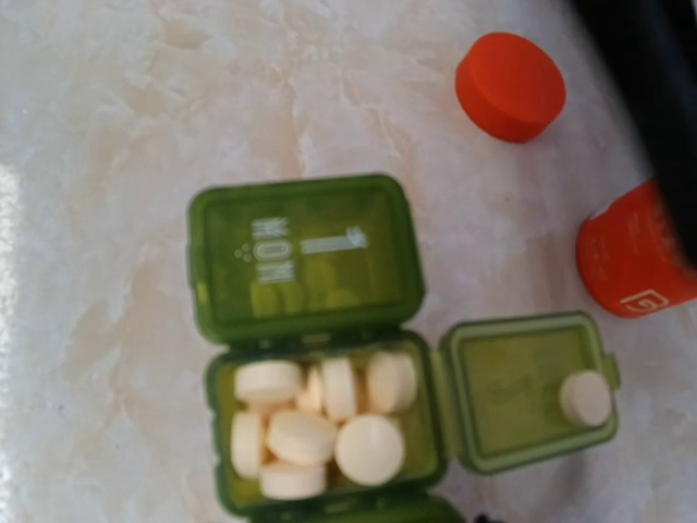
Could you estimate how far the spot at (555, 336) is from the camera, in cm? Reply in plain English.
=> The spot at (555, 336) lies at roughly 11 cm from the camera.
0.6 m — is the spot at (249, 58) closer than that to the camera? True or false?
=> true
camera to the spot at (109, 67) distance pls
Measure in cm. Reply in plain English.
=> The estimated depth of the spot at (109, 67) from the camera is 21 cm.
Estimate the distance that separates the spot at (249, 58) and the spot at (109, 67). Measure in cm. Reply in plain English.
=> The real-world distance between the spot at (249, 58) and the spot at (109, 67) is approximately 6 cm.
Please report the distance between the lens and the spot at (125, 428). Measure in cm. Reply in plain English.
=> The depth of the spot at (125, 428) is 18 cm.
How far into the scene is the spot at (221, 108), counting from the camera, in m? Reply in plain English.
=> The depth of the spot at (221, 108) is 0.22 m.
